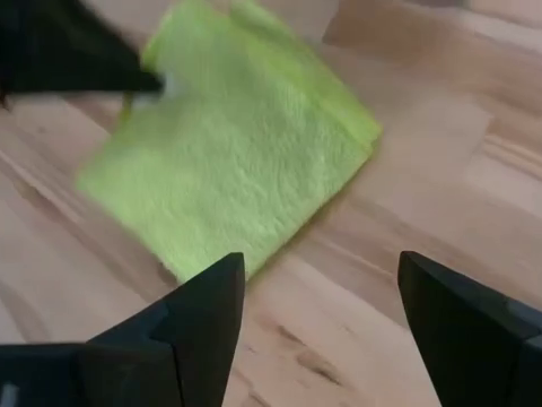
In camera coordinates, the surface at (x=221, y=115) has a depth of 26.8 centimeters.
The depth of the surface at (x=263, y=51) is 25.8 centimeters.
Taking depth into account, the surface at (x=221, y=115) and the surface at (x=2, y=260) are 28.1 centimeters apart.
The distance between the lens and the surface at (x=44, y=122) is 36.6 centimeters.
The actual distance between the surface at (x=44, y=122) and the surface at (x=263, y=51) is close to 24.3 centimeters.
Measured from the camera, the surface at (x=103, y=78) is 21.8 centimeters away.
